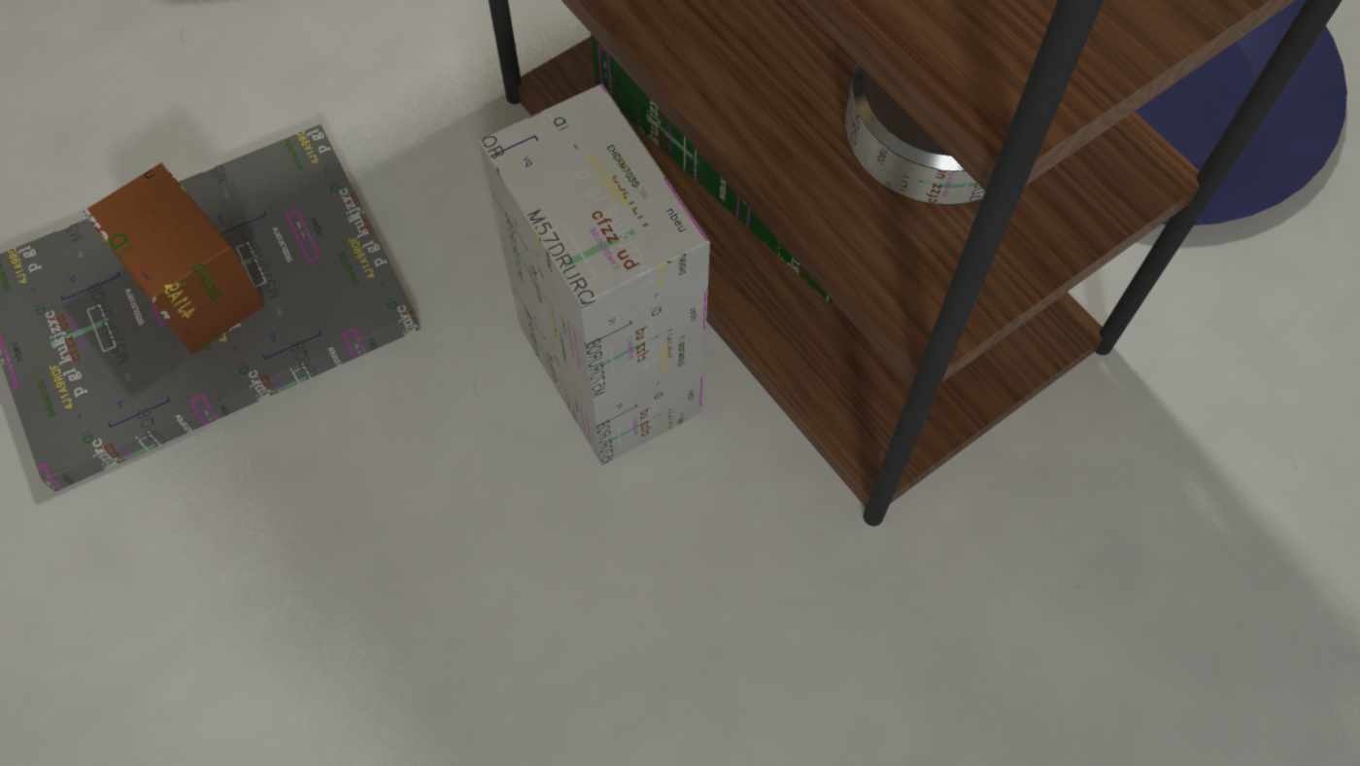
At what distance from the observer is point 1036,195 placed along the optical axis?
59.7cm

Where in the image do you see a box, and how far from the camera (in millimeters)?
(602, 269), 564 millimeters

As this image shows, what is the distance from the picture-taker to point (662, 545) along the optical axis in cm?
70.1

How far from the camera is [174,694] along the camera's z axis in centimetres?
66.7

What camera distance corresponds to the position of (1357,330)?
0.757m

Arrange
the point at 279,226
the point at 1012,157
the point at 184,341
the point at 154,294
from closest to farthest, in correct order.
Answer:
1. the point at 1012,157
2. the point at 154,294
3. the point at 184,341
4. the point at 279,226

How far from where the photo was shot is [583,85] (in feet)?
2.655

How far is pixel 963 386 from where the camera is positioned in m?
0.724

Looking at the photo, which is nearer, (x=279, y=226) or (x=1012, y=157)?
(x=1012, y=157)

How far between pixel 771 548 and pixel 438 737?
19.3 cm

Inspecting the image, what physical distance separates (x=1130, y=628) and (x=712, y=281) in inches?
11.34

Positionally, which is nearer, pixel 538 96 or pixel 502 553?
pixel 502 553

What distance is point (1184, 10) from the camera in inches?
17.72

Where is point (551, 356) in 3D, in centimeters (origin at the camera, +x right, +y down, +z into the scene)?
(-6.7, -1.4, 69.9)

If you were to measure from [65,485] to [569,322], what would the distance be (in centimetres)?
31.1

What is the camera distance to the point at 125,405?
0.715 meters

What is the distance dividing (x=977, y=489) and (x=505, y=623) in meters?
0.259

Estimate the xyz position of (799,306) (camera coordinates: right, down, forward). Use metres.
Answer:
(0.066, -0.043, 0.745)
